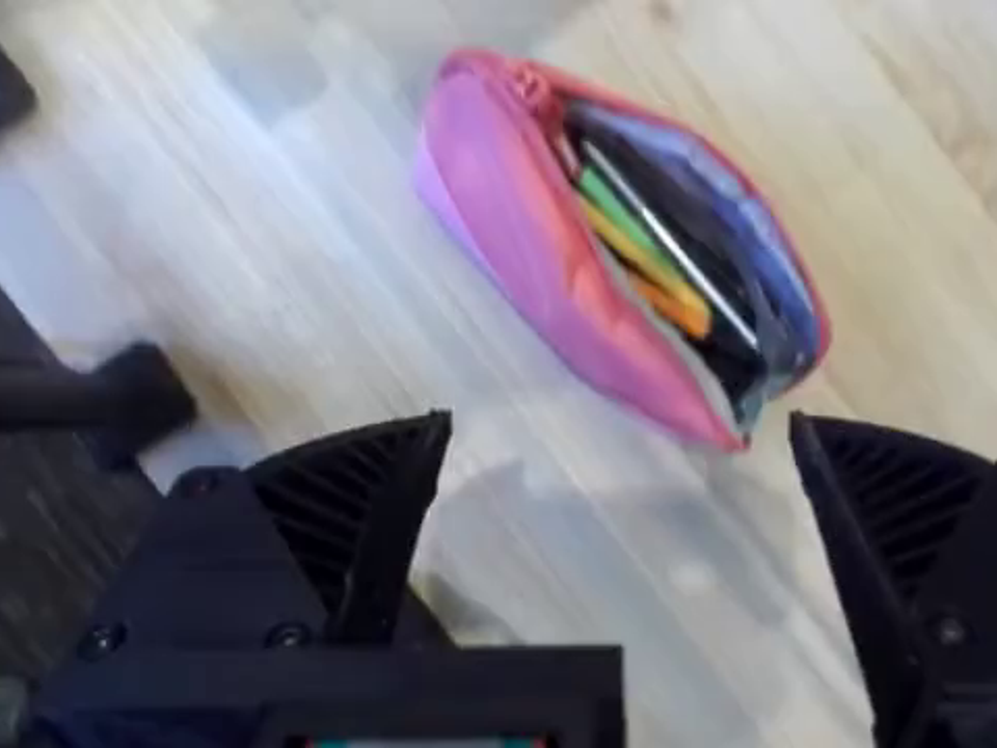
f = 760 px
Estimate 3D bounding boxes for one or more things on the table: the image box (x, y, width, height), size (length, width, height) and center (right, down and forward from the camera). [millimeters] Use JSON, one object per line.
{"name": "pink pencil case", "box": [415, 50, 416, 401], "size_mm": [217, 106, 98], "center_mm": [55, -61, 361]}

